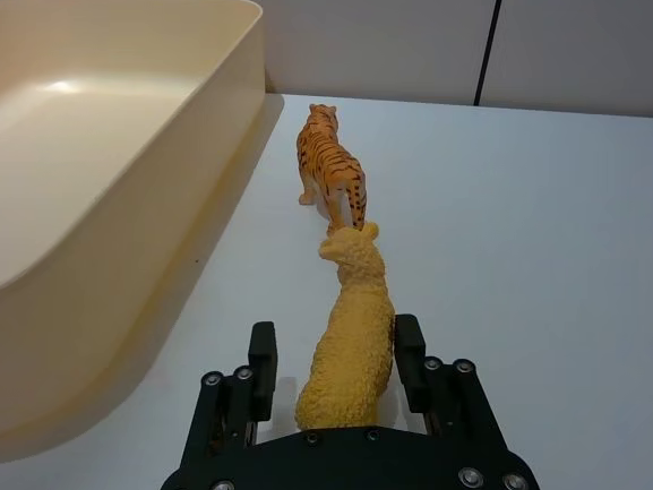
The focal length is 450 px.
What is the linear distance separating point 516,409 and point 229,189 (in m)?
0.217

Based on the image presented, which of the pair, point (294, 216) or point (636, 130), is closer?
point (294, 216)

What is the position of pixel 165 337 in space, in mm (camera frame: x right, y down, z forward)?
(-80, 46, 222)

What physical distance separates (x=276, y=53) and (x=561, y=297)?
1.013 feet

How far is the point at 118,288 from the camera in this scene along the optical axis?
0.195 meters

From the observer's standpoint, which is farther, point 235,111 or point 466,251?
point 235,111

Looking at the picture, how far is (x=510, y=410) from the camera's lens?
0.198 meters

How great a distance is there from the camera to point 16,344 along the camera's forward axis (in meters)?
0.147

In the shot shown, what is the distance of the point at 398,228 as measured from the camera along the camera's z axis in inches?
11.16

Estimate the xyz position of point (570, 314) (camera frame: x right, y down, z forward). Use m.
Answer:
(0.128, 0.036, 0.233)

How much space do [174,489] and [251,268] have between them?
6.23 inches

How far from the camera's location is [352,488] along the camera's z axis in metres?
0.100

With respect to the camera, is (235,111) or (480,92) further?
(480,92)

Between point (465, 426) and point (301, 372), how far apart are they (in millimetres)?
91

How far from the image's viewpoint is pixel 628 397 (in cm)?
20.0

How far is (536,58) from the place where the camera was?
364 millimetres

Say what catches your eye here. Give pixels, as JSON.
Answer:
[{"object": "yellow toy animal", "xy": [351, 282]}]

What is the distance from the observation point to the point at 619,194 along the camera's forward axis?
302 millimetres
